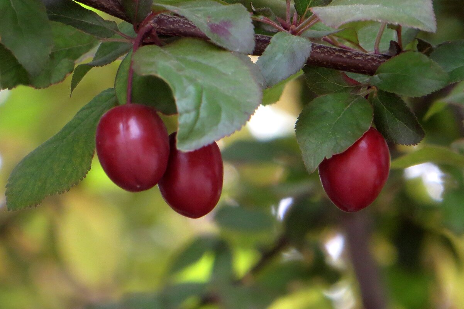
[request] I'm wondering whether the green leaf at <203, 88> is less wide than 7 centimeters. Reply YES or NO.
[reply] YES
[request] I'm wondering whether the dark red fruit at <132, 146> is less wide than 4 centimeters. Reply YES or NO.
[reply] YES
[request] What would the fruit stem at <136, 46> measure tip to tip in cm? Use a full sentence.
[reply] At full length, the fruit stem at <136, 46> measures close to 3.0 centimeters.
